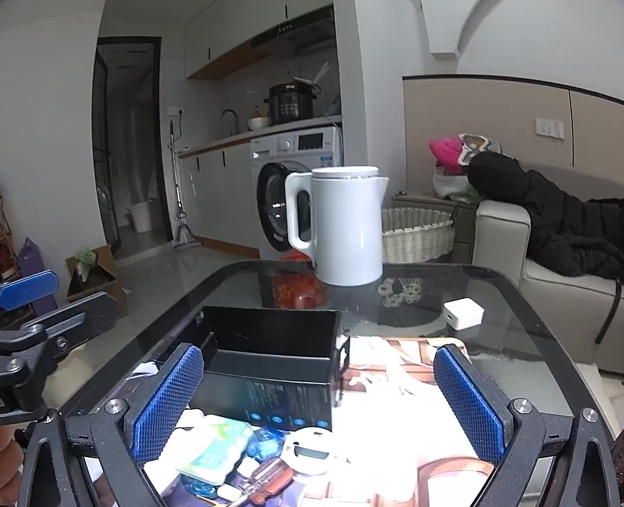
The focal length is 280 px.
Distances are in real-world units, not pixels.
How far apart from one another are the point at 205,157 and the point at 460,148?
1.816 meters

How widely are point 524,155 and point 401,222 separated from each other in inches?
33.03

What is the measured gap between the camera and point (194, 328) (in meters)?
0.310

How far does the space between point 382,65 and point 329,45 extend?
0.715 metres

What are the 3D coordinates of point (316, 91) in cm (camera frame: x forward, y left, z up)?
(154.7, -2.5, 100.9)

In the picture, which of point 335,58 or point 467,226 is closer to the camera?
point 467,226

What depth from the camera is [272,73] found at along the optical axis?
199.8 cm

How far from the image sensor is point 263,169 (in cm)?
146.7

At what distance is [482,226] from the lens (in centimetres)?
75.2

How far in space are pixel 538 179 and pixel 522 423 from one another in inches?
48.35

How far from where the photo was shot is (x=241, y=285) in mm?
580

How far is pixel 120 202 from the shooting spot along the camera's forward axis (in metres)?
2.796

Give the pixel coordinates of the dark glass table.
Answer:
(502,317)

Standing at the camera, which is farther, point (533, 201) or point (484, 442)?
point (533, 201)

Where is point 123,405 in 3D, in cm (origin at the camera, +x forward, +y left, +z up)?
(6.3, 5.9, -4.6)

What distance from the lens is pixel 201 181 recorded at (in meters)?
2.181

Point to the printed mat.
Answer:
[434,390]

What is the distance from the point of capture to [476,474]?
153mm

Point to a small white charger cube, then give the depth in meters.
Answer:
[463,313], 0.373 meters

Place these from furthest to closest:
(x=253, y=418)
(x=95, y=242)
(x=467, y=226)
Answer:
(x=95, y=242), (x=467, y=226), (x=253, y=418)
